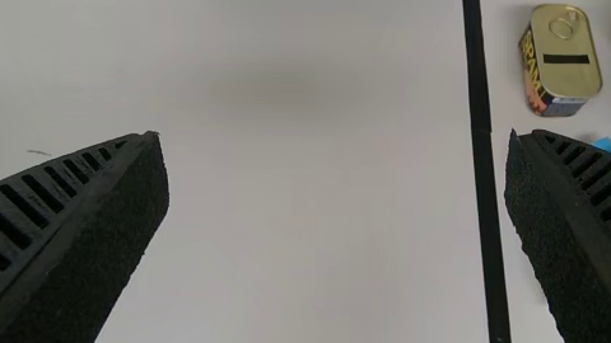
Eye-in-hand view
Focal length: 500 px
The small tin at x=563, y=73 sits 450mm from the camera.
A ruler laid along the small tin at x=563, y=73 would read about 109mm.
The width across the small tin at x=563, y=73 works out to 63mm.
